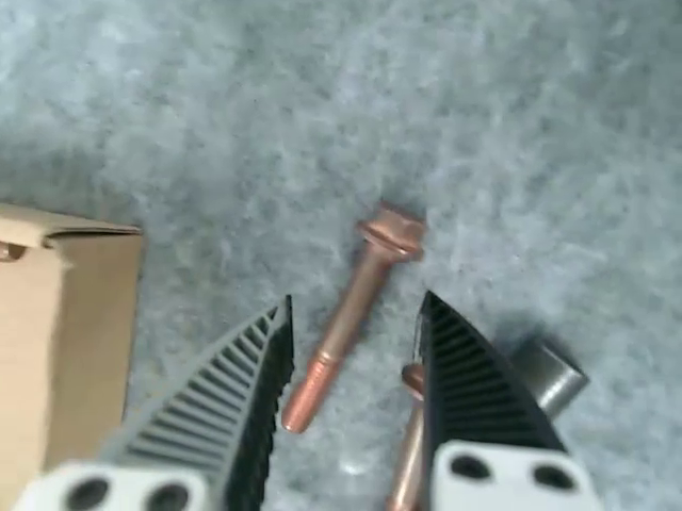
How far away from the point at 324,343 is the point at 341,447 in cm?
3.8

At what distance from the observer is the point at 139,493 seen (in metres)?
0.07

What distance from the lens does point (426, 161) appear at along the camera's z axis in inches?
5.27

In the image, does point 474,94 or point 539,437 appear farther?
point 474,94

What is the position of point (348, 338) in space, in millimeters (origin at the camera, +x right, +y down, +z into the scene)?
(5, 24, 137)

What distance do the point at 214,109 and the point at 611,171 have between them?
0.360 ft

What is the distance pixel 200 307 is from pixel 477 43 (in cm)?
10.9

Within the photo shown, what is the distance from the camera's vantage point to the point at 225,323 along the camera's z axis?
149 mm

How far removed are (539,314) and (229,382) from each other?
0.289 ft

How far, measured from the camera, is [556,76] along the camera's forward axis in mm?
125

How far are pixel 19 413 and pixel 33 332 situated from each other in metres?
0.03

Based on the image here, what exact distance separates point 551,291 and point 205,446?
100 millimetres

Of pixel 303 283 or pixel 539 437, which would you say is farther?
pixel 303 283

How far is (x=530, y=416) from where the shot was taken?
3.39 inches

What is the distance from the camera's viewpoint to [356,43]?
0.13 m

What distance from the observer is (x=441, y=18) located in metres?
0.13

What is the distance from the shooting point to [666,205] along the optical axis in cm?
12.7

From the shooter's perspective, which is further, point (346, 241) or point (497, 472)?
point (346, 241)

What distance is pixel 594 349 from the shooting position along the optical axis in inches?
5.31

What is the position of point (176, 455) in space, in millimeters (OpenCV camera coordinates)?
(-25, 33, 79)

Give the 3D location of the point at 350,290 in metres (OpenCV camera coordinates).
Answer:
(0.005, 0.011, 0.136)
